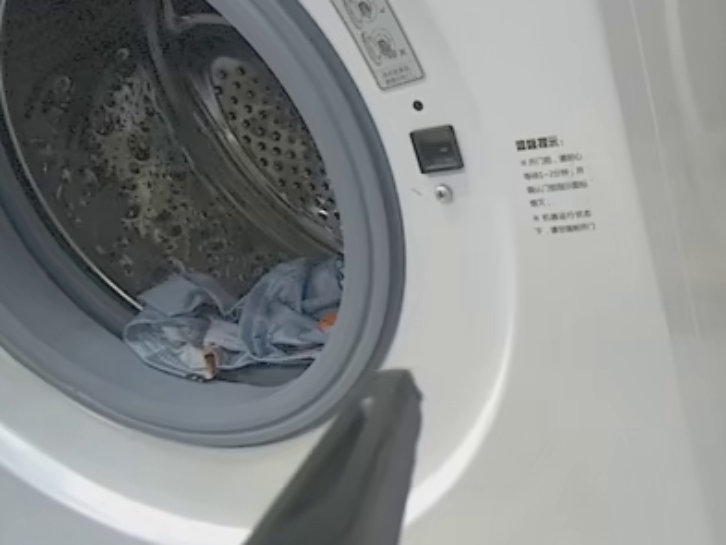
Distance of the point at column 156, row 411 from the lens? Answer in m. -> 0.66 m.
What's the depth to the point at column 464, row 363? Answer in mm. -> 506 mm.
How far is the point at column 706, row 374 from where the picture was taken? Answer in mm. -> 471 mm.
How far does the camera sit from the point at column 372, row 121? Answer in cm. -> 47 cm.
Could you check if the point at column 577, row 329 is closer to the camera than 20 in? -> Yes.
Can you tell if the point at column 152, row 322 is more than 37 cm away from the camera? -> Yes.
